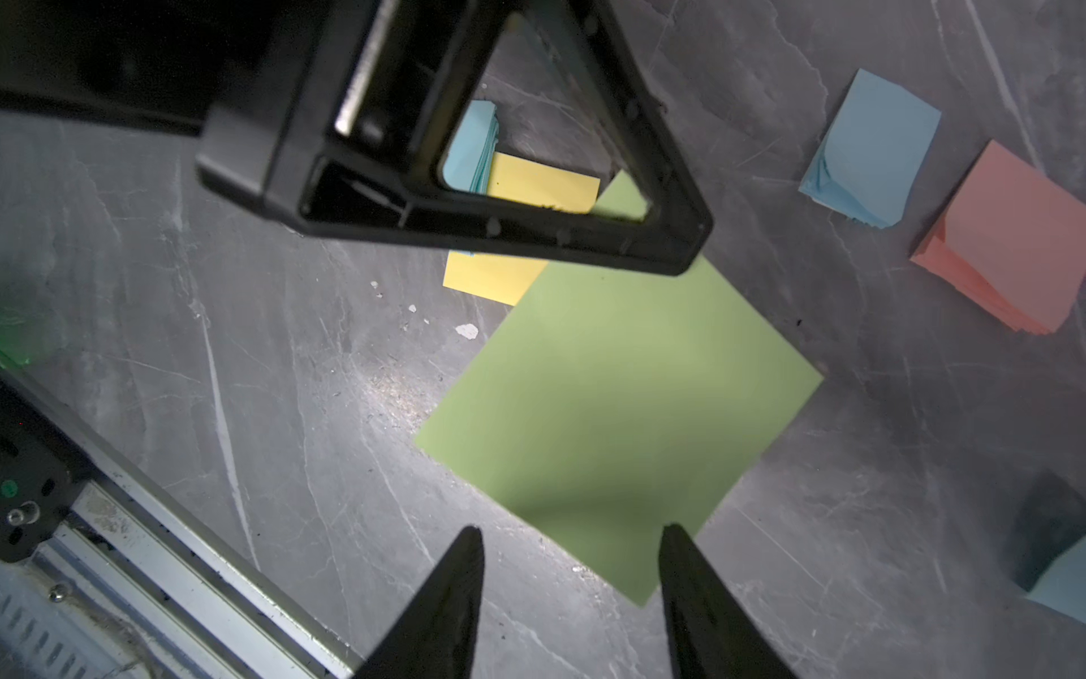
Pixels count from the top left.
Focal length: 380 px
Imagine walking toward the camera from a point far beyond both objects along its line of sight. Which would you reach second, the green page at x=631, y=387 or the blue page at x=865, y=166?

the green page

Rejecting the object shown higher in the frame, which of the blue page at x=865, y=166 or the green page at x=631, y=387 would be chosen?

the green page

Is the claim 'the green page at x=631, y=387 is nearer the camera than the blue page at x=865, y=166' true?

yes

Using pixel coordinates with the origin at the top-left corner, does the blue page at x=865, y=166 have a smaller x value than the green page at x=631, y=387?

no

One person says the blue page at x=865, y=166 is left of the green page at x=631, y=387 in the camera view; another says right. Which word did the correct person use: left or right?

right

